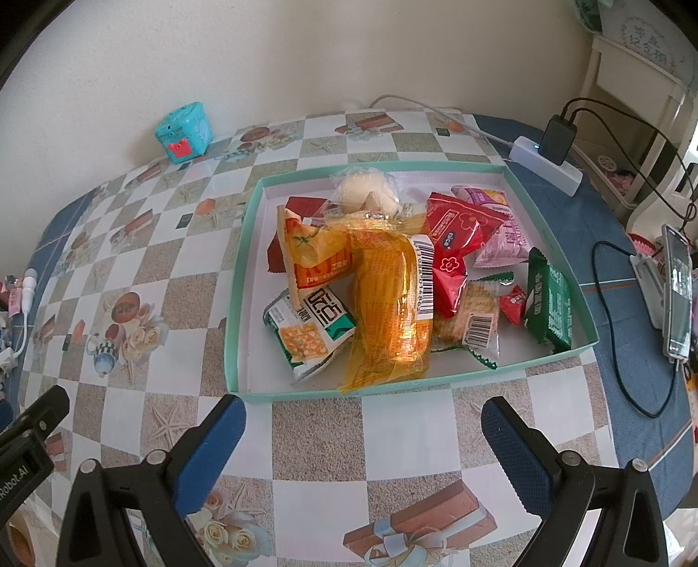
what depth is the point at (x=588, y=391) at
roughly 16.8 centimeters
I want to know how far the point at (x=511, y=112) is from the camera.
roughly 42.8 centimeters
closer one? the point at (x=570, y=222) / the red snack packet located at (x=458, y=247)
the red snack packet located at (x=458, y=247)
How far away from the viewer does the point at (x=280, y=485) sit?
roughly 15.6 centimeters
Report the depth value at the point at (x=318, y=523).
roughly 13.9 centimeters
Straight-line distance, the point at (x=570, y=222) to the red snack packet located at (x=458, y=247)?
roughly 24.0 centimeters
